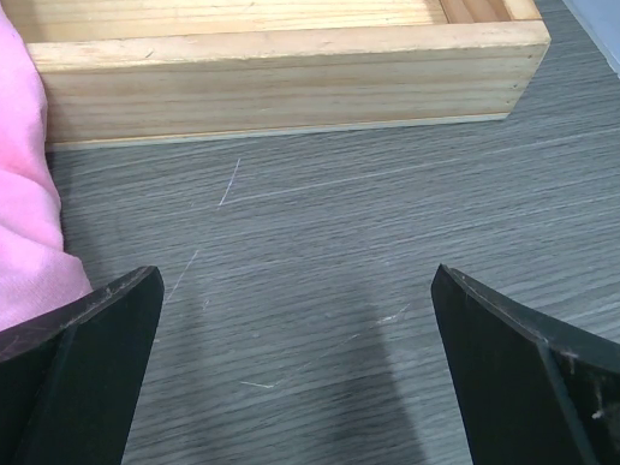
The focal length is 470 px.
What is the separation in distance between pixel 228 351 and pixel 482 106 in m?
0.178

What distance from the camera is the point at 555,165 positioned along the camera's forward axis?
9.76 inches

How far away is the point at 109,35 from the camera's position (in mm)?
268

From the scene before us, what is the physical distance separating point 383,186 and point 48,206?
0.488ft

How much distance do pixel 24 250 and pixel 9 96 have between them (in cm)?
7.0

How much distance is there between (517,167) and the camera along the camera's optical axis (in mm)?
245

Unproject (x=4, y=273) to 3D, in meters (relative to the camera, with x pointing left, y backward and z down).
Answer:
(0.101, -0.153, 0.014)

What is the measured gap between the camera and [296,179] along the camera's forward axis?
233 mm

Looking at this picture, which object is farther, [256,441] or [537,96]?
[537,96]

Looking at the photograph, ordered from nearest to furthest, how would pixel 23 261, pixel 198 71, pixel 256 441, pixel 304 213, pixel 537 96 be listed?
pixel 23 261, pixel 256 441, pixel 198 71, pixel 304 213, pixel 537 96

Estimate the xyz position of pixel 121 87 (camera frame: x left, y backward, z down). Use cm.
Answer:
(8.3, -20.4, -6.4)

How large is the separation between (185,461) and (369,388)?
0.243 feet

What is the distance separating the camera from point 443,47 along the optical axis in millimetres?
210

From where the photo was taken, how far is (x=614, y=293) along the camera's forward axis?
0.215 metres

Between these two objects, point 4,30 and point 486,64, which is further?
point 486,64

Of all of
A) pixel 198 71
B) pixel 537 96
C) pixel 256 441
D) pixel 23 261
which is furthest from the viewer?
pixel 537 96

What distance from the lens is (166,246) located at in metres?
0.211

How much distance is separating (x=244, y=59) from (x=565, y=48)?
21.2 centimetres

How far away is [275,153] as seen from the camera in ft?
0.785

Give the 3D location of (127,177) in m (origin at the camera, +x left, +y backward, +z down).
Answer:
(0.088, -0.227, -0.027)

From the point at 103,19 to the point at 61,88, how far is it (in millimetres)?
99

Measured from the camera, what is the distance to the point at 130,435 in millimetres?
175
